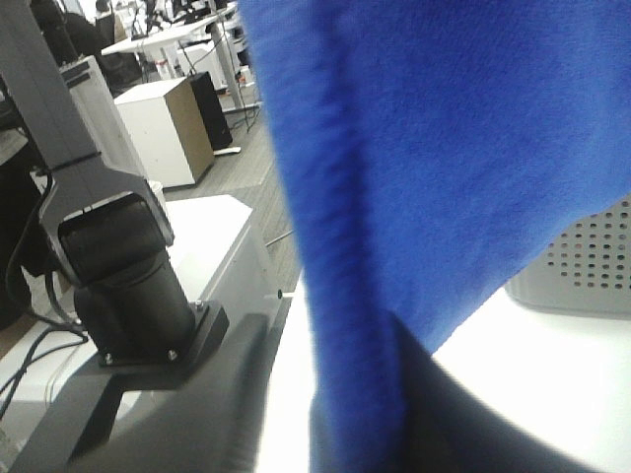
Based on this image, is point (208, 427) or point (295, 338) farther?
point (295, 338)

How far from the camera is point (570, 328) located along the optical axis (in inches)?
15.67

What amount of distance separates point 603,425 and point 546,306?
0.337 feet

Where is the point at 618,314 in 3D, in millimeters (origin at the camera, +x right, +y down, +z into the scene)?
(236, 74, 388)

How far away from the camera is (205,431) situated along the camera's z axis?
0.076m

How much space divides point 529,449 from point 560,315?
0.390 meters

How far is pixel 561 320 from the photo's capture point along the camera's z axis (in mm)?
406

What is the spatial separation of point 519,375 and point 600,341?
0.069 m

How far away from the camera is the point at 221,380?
89 mm

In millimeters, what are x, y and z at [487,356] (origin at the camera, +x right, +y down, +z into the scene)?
(139, 110, 401)

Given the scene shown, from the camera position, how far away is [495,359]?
0.396 meters

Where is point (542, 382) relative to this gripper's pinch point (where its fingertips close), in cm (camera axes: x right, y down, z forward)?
(16.8, 9.0, 24.8)

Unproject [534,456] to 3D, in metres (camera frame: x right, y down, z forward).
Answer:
(0.028, 0.030, 0.063)

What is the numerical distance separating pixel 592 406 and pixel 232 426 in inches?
13.15

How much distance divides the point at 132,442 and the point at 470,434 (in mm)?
46

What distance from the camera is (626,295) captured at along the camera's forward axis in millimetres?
375

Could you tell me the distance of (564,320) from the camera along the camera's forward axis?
15.96 inches

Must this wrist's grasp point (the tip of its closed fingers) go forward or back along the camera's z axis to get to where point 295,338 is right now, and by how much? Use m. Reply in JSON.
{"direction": "forward", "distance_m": 0.347}

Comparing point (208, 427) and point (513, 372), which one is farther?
point (513, 372)

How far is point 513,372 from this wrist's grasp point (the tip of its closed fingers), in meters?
0.315

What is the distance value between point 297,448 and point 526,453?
34.6 cm

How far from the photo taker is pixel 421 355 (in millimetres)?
95

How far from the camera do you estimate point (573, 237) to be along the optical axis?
14.18 inches
